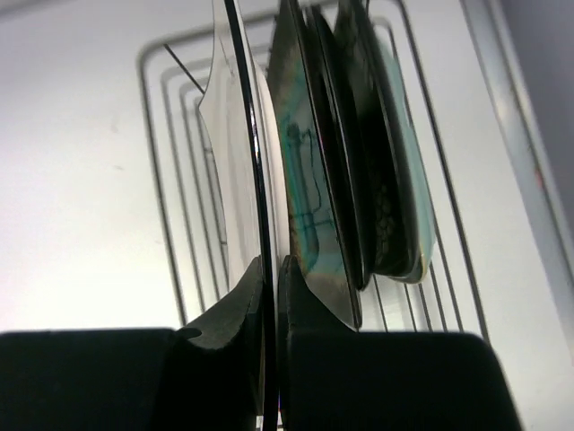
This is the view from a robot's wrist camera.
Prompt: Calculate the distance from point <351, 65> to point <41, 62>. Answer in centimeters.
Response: That's roughly 45.4 cm.

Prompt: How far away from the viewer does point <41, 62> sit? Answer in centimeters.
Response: Looks like 45.4 cm.

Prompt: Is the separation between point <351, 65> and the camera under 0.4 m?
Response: yes

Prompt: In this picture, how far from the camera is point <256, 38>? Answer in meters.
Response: The camera is 0.428 m from point <256, 38>.

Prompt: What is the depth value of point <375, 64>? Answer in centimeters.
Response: It's 18.4 cm away.

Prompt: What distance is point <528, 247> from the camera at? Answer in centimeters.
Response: It's roughly 38.4 cm from the lens.

